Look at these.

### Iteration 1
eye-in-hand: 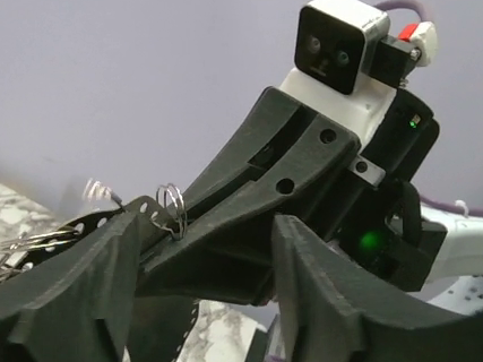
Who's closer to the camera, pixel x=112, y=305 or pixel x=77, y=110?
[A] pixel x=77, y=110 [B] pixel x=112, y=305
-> [B]
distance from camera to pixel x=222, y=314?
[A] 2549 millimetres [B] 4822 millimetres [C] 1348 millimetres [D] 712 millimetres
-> [D]
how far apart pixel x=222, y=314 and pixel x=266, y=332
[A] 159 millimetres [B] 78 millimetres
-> [B]

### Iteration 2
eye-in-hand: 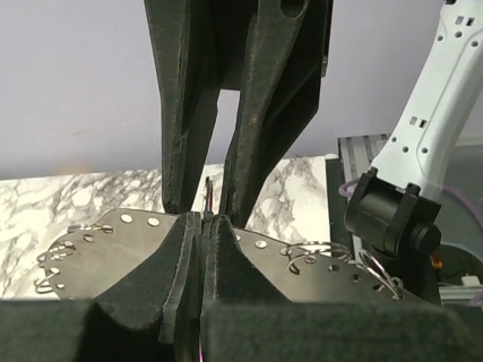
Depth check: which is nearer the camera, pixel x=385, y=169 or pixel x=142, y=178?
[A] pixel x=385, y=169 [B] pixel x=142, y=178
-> [A]
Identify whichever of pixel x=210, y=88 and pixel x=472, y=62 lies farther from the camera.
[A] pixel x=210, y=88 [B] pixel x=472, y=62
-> [B]
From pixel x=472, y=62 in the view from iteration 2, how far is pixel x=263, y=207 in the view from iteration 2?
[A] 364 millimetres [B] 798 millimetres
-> [A]
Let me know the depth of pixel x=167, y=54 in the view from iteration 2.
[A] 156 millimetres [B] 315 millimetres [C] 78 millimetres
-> [A]

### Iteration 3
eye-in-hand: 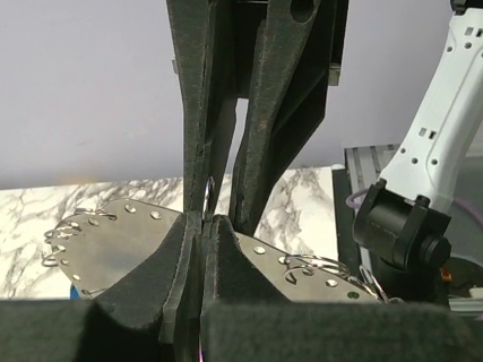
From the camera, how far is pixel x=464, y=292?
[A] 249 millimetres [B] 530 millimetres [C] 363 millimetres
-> [B]
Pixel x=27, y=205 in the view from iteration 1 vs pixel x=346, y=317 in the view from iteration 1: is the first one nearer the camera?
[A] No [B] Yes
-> [A]
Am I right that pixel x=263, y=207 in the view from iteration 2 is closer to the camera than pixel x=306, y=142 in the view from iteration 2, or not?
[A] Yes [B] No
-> [A]

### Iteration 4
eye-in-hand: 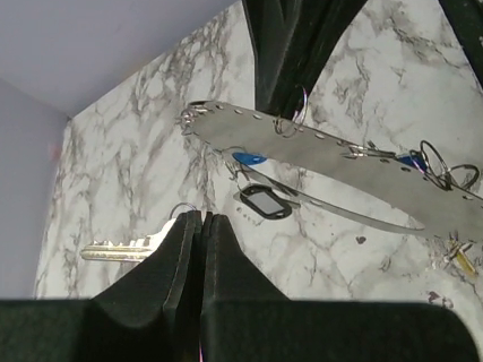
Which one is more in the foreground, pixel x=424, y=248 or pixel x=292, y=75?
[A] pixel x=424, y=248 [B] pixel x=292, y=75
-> [B]

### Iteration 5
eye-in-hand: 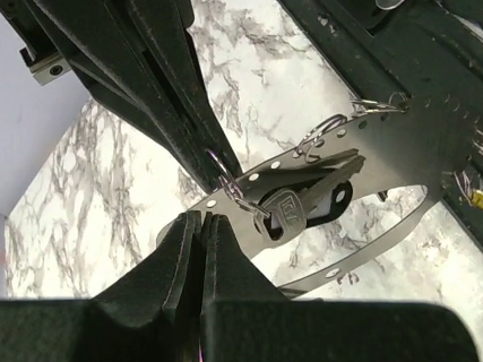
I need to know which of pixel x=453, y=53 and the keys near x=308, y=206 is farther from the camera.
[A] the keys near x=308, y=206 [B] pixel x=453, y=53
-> [B]
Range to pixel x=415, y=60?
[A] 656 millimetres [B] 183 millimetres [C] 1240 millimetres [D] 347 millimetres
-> [D]
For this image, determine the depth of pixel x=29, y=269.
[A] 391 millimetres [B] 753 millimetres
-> [B]
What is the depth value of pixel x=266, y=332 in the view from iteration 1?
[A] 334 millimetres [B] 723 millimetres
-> [B]
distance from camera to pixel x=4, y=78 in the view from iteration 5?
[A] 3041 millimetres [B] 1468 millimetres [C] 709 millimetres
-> [C]
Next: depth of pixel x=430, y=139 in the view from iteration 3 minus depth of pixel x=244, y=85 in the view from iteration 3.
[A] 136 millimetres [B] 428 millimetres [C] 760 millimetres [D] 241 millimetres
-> [D]
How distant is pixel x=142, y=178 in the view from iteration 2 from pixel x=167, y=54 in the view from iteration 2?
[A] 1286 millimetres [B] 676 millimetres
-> [B]
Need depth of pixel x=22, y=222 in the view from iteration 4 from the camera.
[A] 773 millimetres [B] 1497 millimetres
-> [A]
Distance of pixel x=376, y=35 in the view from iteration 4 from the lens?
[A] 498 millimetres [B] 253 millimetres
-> [A]
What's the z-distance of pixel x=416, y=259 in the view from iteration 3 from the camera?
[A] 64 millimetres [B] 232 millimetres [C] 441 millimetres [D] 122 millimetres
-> [C]
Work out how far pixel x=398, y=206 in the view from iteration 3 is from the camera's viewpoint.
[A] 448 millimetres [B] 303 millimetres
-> [A]
